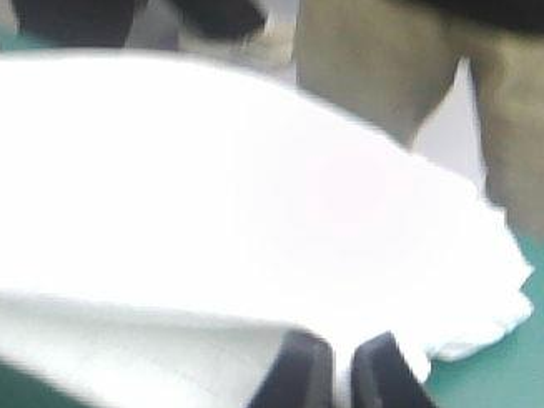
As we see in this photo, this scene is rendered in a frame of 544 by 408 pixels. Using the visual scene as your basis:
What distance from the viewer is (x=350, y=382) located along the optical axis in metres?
0.103

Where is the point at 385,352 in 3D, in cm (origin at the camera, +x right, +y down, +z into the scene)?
(1.5, 2.0, 10.9)

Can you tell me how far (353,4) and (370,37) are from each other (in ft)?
0.120

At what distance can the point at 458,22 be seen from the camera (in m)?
0.683

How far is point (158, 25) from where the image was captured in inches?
67.74

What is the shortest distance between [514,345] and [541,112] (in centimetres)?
28.0

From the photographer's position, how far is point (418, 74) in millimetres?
787

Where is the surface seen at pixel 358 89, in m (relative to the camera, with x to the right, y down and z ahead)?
(0.088, -0.117, 0.827)

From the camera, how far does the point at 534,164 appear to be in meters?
0.760

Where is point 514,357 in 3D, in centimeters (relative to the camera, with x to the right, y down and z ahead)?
(15.0, 9.4, 50.3)

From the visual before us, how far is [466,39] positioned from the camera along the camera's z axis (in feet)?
2.323

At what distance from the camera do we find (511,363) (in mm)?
501

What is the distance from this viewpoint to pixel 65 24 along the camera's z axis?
1.421 metres

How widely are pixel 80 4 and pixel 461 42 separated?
84.1 centimetres

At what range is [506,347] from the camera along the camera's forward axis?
503 mm
